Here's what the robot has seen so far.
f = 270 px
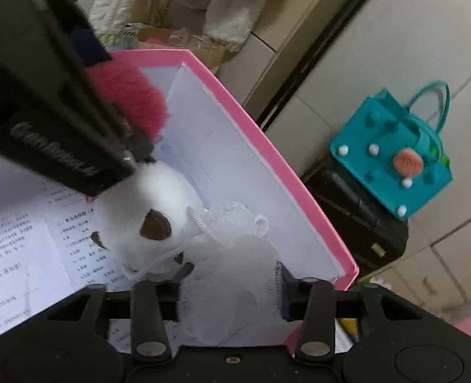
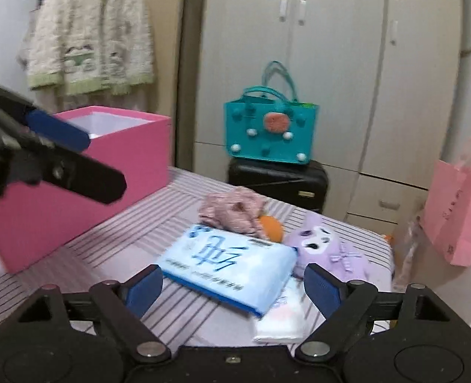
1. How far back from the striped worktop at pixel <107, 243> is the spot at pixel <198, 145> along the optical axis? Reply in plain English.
About 0.887 m.
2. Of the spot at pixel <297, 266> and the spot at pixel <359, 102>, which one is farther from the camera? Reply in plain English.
The spot at pixel <359, 102> sits farther back.
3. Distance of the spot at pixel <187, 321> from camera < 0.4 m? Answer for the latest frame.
yes
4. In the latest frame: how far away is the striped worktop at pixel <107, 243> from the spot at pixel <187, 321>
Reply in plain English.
Roughly 0.141 m in a straight line.
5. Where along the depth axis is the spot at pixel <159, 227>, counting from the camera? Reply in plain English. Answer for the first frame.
It's 0.156 m away.
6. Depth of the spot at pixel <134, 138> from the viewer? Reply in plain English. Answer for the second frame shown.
Estimated at 0.338 m.
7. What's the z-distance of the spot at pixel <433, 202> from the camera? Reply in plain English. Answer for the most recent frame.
Looks like 0.788 m.
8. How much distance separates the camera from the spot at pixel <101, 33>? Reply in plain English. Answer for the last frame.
Its depth is about 0.883 m.
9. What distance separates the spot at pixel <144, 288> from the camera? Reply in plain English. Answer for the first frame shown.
Estimated at 0.091 m.
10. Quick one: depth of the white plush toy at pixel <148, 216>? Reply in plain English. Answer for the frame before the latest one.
The camera is 0.155 m from the white plush toy at pixel <148, 216>.
